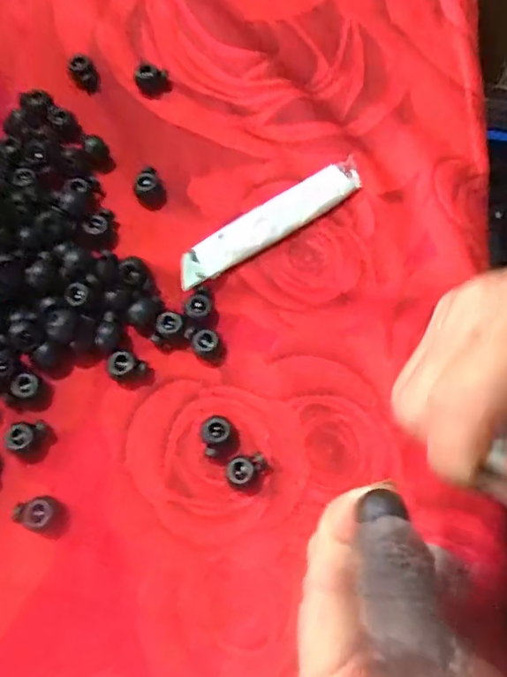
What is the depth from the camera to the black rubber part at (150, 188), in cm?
28.6
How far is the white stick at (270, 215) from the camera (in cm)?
27.9
